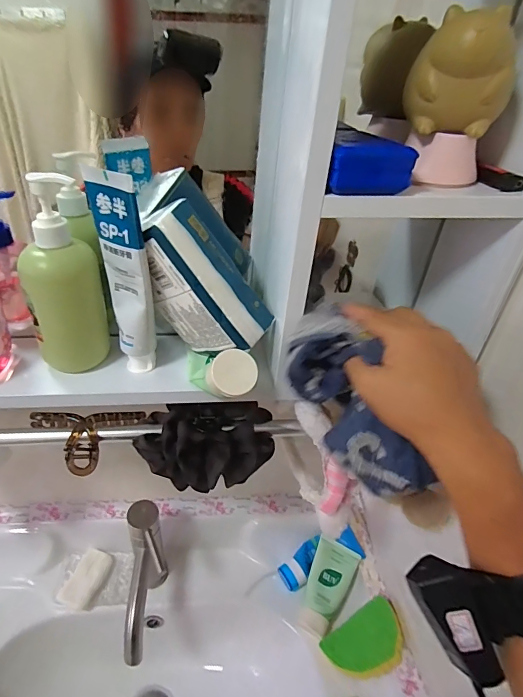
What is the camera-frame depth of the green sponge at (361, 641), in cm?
55.7
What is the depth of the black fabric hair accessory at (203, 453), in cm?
44.0
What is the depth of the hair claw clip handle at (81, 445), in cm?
43.4
